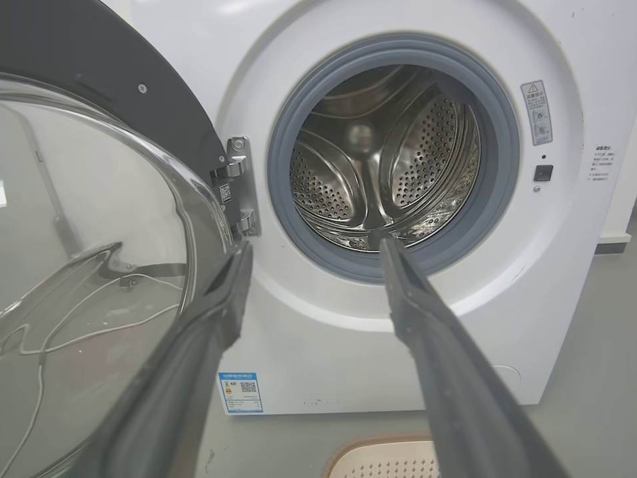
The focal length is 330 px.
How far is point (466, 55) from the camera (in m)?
0.385
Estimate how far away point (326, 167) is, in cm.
82.3
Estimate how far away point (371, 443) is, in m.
0.462
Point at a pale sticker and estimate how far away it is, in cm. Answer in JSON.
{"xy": [533, 88], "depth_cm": 39.9}
